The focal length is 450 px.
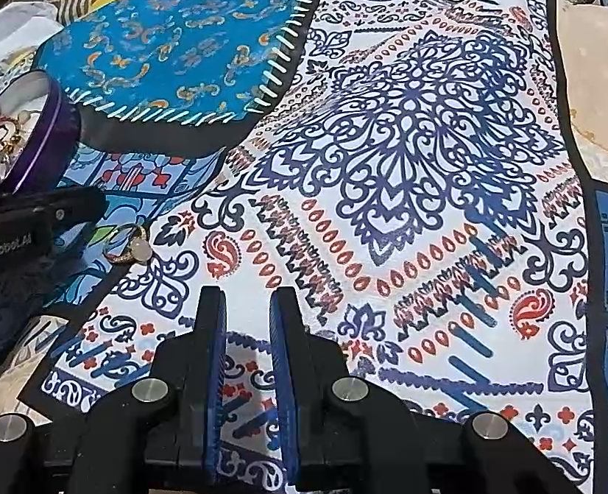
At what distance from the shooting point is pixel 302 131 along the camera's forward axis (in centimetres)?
17.9

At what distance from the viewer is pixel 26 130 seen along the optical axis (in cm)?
23.4

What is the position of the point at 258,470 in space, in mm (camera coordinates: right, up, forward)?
(-10, -59, 108)

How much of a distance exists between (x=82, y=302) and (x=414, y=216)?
0.123 m

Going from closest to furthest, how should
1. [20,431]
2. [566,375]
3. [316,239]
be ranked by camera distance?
[20,431] < [566,375] < [316,239]

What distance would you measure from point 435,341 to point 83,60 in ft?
1.005

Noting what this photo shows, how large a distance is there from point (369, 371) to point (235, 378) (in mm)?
40

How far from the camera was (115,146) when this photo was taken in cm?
25.8

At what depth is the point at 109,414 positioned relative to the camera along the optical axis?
7.3cm

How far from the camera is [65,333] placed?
0.144 metres

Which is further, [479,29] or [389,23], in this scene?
[389,23]

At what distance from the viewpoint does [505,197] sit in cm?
15.2

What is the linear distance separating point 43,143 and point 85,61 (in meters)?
0.100

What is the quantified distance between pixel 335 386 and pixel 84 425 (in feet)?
0.154

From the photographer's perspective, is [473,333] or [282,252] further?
[282,252]

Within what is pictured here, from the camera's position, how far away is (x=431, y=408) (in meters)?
0.120

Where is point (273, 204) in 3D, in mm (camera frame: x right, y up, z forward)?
(-11, 16, 165)

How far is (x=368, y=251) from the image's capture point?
0.492ft

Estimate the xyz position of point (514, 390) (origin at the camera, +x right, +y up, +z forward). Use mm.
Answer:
(62, -43, 119)

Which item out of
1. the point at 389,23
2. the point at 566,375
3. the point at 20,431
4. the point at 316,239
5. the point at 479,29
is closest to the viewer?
the point at 20,431

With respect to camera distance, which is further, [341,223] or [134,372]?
[341,223]

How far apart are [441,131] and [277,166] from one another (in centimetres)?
6.6

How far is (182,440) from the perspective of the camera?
0.240 ft
